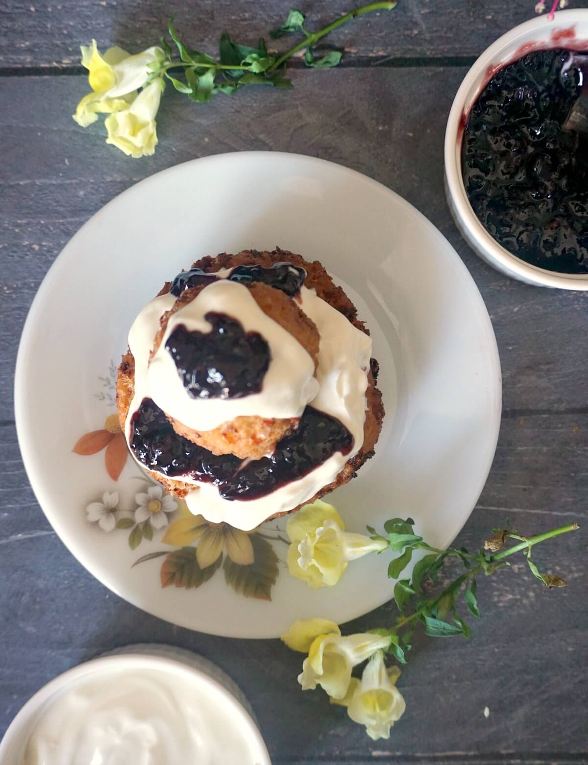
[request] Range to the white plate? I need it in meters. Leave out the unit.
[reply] 0.264
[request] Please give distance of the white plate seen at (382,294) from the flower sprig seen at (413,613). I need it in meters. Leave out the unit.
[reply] 0.124
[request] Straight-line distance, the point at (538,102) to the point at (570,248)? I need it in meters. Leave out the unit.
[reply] 0.051
